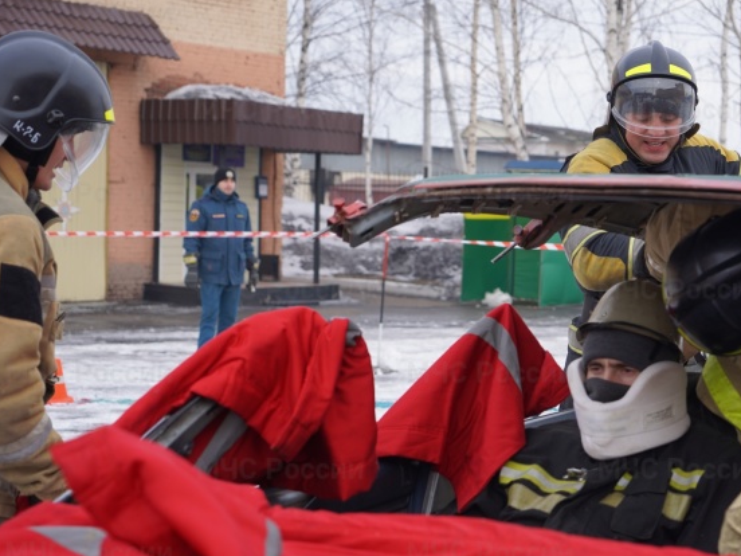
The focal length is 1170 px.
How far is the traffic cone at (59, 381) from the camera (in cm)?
840.6
